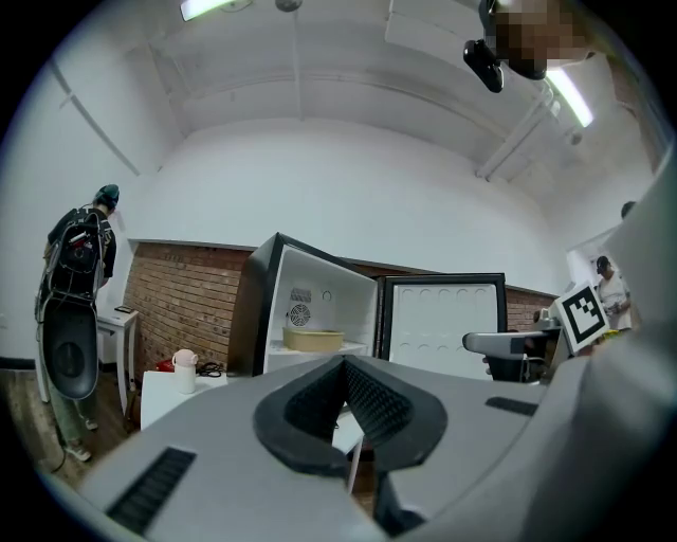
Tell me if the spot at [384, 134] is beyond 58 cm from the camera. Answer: Yes
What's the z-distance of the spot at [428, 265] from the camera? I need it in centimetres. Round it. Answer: 104 cm
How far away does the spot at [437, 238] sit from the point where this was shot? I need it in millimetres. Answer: 1099 mm
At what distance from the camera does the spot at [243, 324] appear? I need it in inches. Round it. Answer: 14 in
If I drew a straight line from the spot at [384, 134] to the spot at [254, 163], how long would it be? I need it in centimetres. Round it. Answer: 136 cm
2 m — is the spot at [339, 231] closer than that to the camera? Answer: Yes
